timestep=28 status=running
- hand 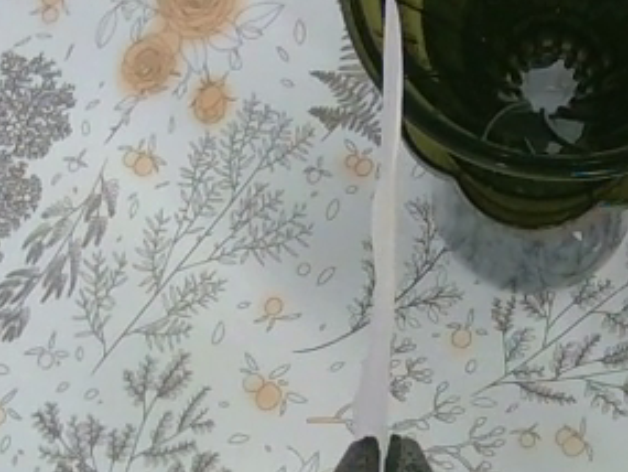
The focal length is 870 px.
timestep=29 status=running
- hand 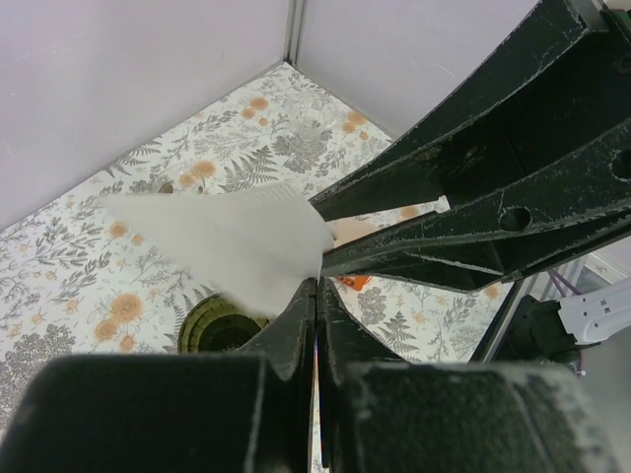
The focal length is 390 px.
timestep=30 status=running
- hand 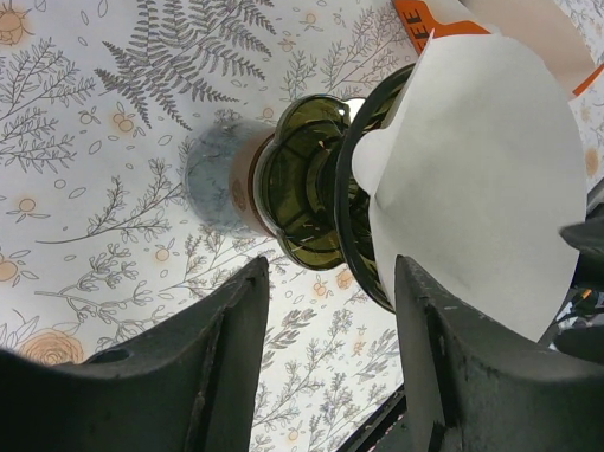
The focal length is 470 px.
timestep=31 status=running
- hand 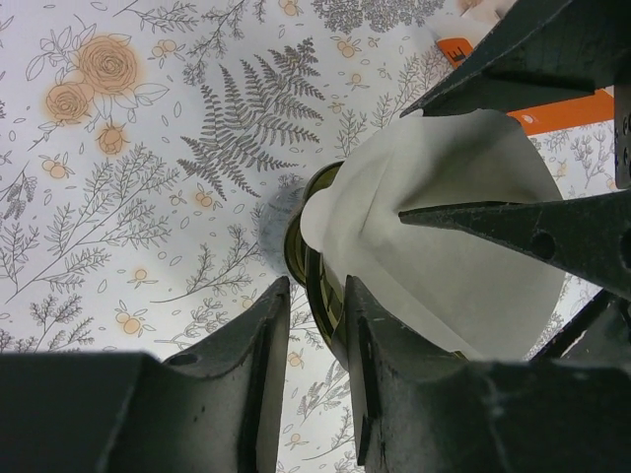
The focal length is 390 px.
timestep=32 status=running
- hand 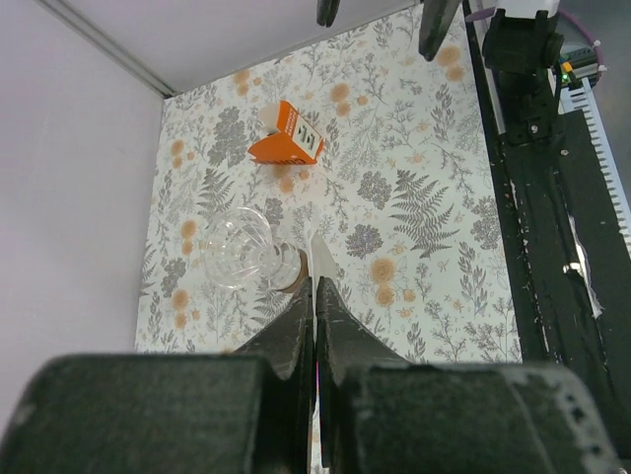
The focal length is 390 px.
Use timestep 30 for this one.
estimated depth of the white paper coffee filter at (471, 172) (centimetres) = 15.5
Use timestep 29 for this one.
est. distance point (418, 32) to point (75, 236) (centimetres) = 71.9
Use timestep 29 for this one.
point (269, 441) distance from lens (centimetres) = 4.2
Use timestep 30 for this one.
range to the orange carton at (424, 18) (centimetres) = 38.5
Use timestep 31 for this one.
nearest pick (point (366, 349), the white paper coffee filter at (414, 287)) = point (366, 349)
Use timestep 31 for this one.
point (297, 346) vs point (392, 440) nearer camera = point (392, 440)
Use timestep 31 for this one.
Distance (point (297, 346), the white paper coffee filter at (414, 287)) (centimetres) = 20.1
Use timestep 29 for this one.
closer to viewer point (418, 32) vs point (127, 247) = point (127, 247)
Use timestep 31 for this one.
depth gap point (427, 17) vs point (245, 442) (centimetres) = 29.7
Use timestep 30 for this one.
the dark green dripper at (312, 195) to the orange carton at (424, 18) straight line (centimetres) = 24.4
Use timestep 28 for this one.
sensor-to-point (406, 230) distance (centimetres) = 40.6
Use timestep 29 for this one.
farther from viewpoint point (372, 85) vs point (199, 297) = point (372, 85)
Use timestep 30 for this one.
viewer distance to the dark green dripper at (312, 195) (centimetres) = 23.5
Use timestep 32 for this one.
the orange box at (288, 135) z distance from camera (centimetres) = 61.9
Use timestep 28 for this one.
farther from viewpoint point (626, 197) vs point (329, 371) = point (329, 371)
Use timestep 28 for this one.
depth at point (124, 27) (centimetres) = 46.1
